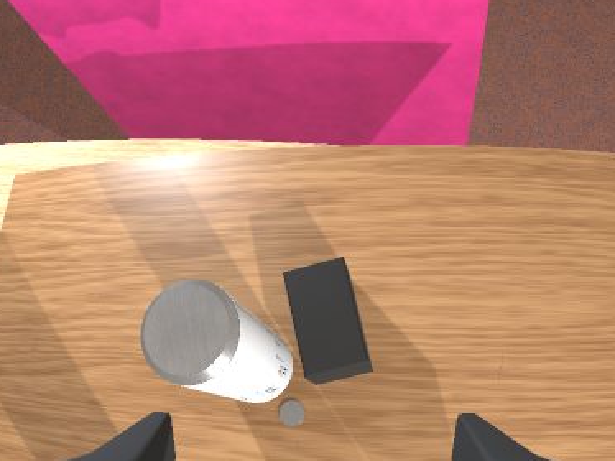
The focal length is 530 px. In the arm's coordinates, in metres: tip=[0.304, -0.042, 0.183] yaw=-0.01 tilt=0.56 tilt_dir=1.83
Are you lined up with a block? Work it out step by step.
Block: at (328, 321)
Spot straight below the gripper: (363, 437)
Gap right in the image ~ -0.019 m
Gap up in the image ~ 0.071 m
Image right, in the arm's axes = (cos(yaw), sin(yaw)) = (cos(-0.01), sin(-0.01)) = (1.000, -0.010)
Image up, in the arm's axes = (-sin(yaw), cos(yaw)) = (0.010, 1.000)
Move = gap right * image right + gap up * image up = -0.019 * (1.000, -0.010) + 0.071 * (0.010, 1.000) = (-0.018, 0.071) m
Target = tip + move = (0.304, -0.042) + (-0.018, 0.071) = (0.286, 0.029) m
Length of the move = sqrt((-0.018)**2 + 0.071**2) = 0.073 m
Lined up (within 0.02 m)? 0.073 >= 0.02, so no
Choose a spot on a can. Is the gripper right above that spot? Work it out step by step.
Can: at (214, 344)
Spot straight below the gripper: (363, 437)
Gap right in the image ~ -0.059 m
Gap up in the image ~ 0.042 m
Image right, in the arm's axes = (cos(yaw), sin(yaw)) = (cos(-0.01), sin(-0.01)) = (1.000, -0.010)
Image up, in the arm's axes = (-sin(yaw), cos(yaw)) = (0.010, 1.000)
Move = gap right * image right + gap up * image up = -0.059 * (1.000, -0.010) + 0.042 * (0.010, 1.000) = (-0.059, 0.043) m
Target = tip + move = (0.304, -0.042) + (-0.059, 0.043) = (0.245, 0.001) m
Length of the move = sqrt((-0.059)**2 + 0.043**2) = 0.073 m
Lined up (within 0.02 m)? 0.073 >= 0.02, so no
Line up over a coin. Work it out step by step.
Coin: at (291, 414)
Spot straight below the gripper: (363, 437)
Gap right in the image ~ -0.050 m
Gap up in the image ~ 0.015 m
Image right, in the arm's axes = (cos(yaw), sin(yaw)) = (cos(-0.01), sin(-0.01)) = (1.000, -0.010)
Image up, in the arm's axes = (-sin(yaw), cos(yaw)) = (0.010, 1.000)
Move = gap right * image right + gap up * image up = -0.050 * (1.000, -0.010) + 0.015 * (0.010, 1.000) = (-0.050, 0.015) m
Target = tip + move = (0.304, -0.042) + (-0.050, 0.015) = (0.254, -0.027) m
Length of the move = sqrt((-0.050)**2 + 0.015**2) = 0.052 m
Lined up before moving (within 0.02 m)? 0.052 >= 0.02, so no
